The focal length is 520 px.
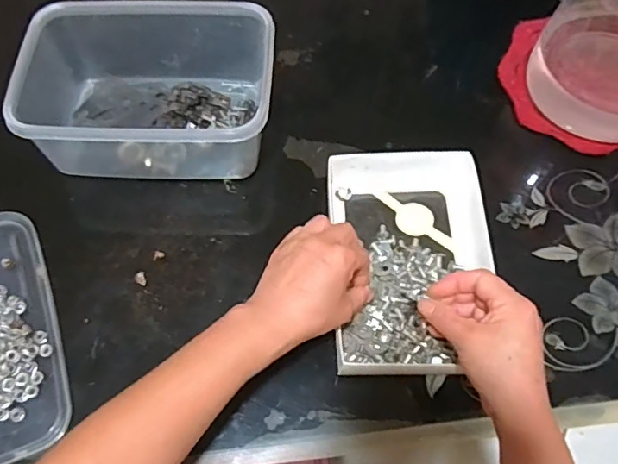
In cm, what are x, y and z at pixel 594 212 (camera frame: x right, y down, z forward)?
(27.4, -1.5, 53.3)

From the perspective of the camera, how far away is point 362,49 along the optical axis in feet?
2.15

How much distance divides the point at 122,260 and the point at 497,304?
0.34m

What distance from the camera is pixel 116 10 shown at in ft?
1.73

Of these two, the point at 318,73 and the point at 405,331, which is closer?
the point at 405,331

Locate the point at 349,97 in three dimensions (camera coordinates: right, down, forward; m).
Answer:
(0.045, -0.158, 0.654)

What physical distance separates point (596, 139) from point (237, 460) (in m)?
0.48

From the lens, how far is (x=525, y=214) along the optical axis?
0.53m

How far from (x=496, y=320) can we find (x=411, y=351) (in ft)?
0.31

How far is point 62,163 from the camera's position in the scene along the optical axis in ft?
1.73

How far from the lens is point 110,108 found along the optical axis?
0.57 metres

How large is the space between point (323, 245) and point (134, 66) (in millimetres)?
379

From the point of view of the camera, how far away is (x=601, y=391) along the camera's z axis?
1.466ft

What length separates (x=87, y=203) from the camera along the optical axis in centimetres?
52.5

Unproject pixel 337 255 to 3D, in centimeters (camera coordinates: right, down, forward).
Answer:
(2.0, 2.0, 39.3)

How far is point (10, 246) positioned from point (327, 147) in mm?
338

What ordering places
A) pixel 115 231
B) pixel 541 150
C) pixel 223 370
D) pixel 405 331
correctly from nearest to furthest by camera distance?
pixel 223 370 < pixel 405 331 < pixel 115 231 < pixel 541 150

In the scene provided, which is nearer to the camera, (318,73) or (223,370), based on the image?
(223,370)

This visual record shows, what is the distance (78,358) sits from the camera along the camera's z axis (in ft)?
1.44

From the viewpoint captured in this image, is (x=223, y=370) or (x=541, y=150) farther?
(x=541, y=150)

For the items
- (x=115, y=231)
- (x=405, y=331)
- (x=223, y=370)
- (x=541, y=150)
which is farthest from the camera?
(x=541, y=150)

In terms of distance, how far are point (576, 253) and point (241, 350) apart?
342 mm

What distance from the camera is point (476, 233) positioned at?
0.51 meters
